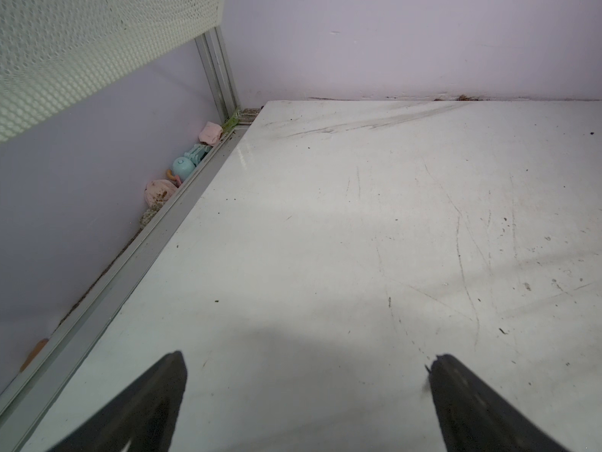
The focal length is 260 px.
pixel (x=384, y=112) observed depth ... 0.356m
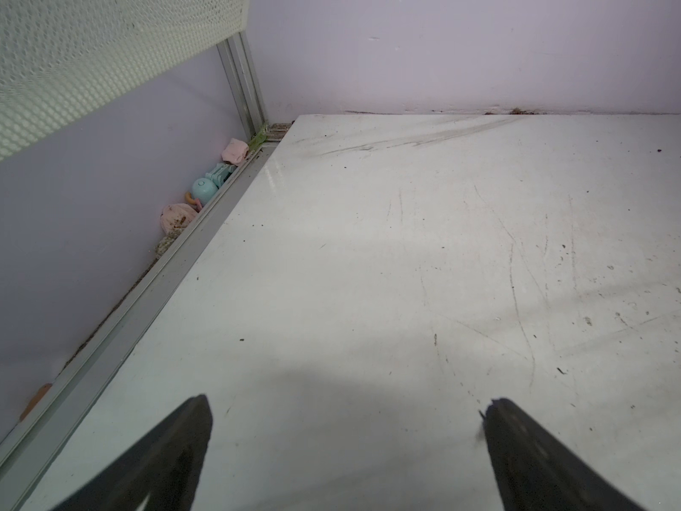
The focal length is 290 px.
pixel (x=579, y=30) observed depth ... 0.291m
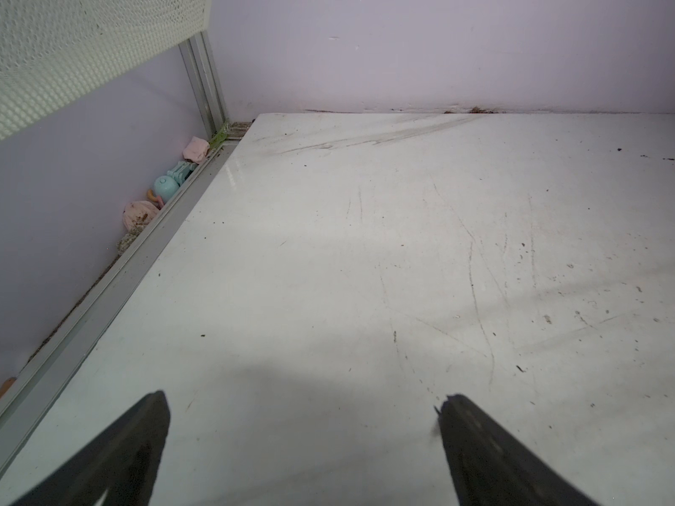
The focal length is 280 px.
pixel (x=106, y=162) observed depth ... 0.276m
